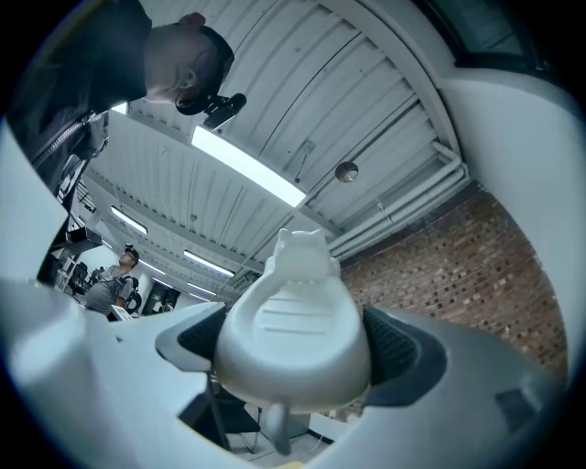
<question>i need the depth for the spot at pixel [209, 267]
In m, please. Just the number.</question>
<answer>3.58</answer>
<question>Quick one: depth of the spot at pixel [402, 190] (m)? Just the number.</question>
<answer>1.43</answer>
<question>What distance is the spot at pixel [373, 123] from the camera at (m)? Just the number.</question>
<answer>0.97</answer>
<question>The spot at pixel [276, 237] or the spot at pixel [372, 189], which one's closer?</question>
<answer>spot at pixel [372, 189]</answer>
<question>So how far away from us is the spot at pixel [306, 155] in this picture (m)? Just the number.</question>
<answer>1.28</answer>
<question>What's the camera's distance to the spot at pixel [350, 143] (m)? Just the number.</question>
<answer>1.15</answer>
<question>Calculate the distance from the spot at pixel [373, 123] to the spot at pixel [306, 155]. In m, please. Just the number.</question>
<answer>0.72</answer>
